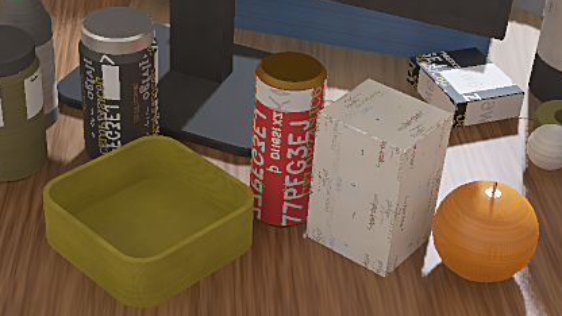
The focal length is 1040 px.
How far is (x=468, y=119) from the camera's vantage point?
95.7 cm

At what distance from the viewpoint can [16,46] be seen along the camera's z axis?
803mm

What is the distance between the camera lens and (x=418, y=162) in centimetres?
74.1

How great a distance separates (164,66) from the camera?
0.999 metres

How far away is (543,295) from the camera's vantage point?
2.546 ft

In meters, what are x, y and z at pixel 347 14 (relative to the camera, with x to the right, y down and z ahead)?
(0.067, -0.145, 1.051)

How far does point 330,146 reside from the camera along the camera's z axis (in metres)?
0.757

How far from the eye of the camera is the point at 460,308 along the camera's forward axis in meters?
0.758

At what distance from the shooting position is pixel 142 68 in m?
0.822

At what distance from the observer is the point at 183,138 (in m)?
0.912

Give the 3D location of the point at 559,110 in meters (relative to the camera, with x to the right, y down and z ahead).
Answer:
(0.256, -0.044, 0.960)

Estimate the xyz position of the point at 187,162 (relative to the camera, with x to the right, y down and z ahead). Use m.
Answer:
(-0.076, 0.004, 0.834)
